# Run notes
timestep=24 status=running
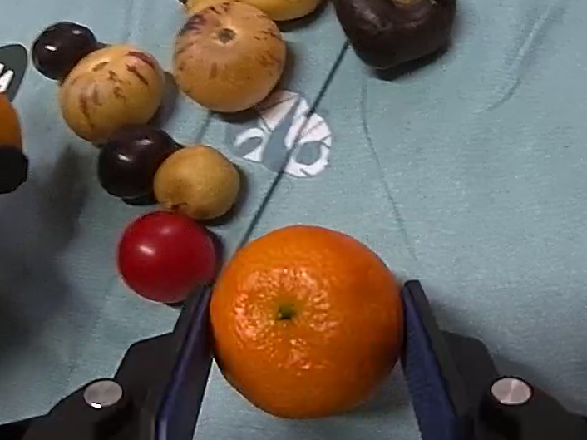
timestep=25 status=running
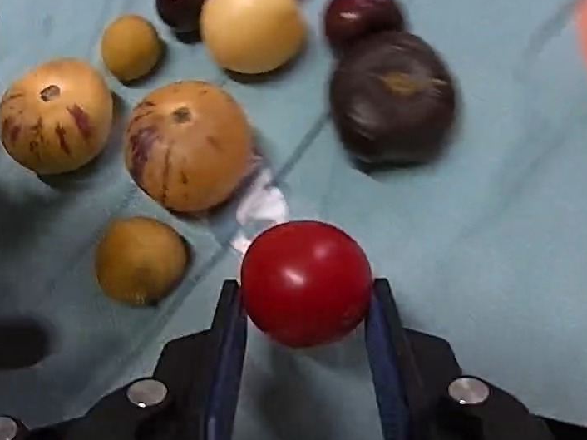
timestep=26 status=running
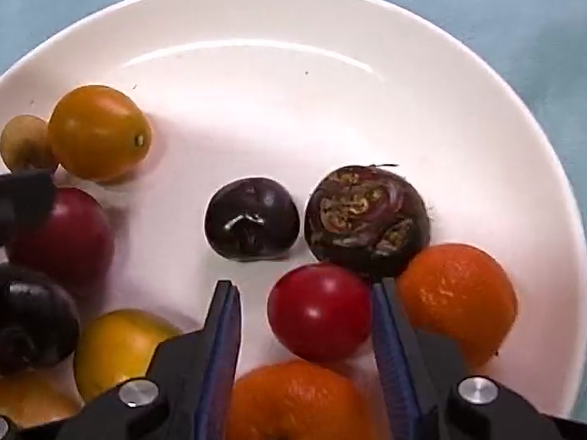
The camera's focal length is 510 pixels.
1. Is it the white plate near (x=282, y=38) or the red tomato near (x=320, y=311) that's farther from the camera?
the white plate
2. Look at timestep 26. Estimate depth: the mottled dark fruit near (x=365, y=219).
approx. 15.8 centimetres
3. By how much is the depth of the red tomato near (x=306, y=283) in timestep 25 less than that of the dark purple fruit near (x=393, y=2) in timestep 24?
6.7 centimetres
